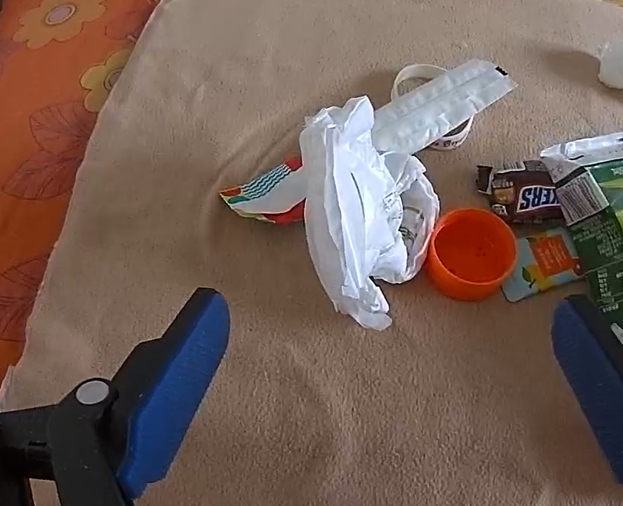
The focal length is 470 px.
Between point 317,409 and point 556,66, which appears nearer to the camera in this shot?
point 317,409

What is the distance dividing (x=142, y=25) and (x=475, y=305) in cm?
33.2

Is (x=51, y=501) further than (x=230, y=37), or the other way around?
(x=230, y=37)

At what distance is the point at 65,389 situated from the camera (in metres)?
0.206

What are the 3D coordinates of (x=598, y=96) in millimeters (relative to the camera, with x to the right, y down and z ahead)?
(229, -119, 311)

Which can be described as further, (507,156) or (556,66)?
(556,66)

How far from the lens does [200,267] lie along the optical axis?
24.0cm

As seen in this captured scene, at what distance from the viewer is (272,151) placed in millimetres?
274

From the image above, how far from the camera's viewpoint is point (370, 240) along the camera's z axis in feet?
0.620

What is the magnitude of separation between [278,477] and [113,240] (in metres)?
0.147

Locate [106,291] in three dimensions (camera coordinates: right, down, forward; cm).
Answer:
(-10.8, 2.3, 23.2)

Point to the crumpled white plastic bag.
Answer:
[362,201]

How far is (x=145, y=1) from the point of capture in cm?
36.2

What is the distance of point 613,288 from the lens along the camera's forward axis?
0.688 feet

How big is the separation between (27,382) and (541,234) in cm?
29.2

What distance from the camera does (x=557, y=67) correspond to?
32.5 cm

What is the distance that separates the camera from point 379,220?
197mm

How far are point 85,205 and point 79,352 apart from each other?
8.7 cm
